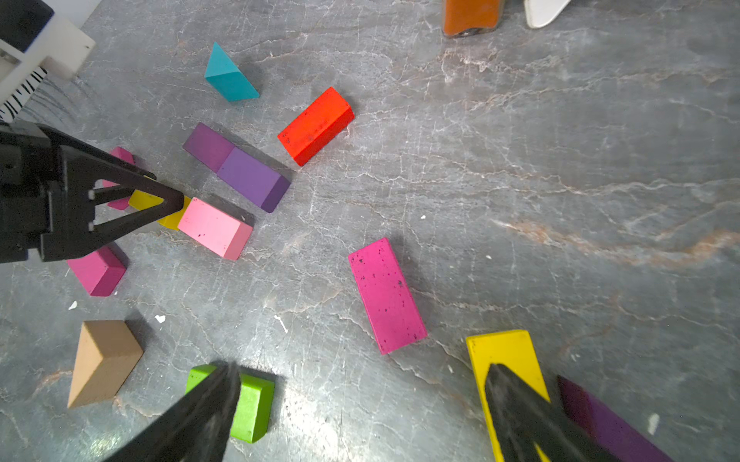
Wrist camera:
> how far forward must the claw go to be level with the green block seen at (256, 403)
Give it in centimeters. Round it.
4 centimeters forward.
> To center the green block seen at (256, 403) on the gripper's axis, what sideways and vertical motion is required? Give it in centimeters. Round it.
You'd move 7 centimeters to the left and 8 centimeters down.
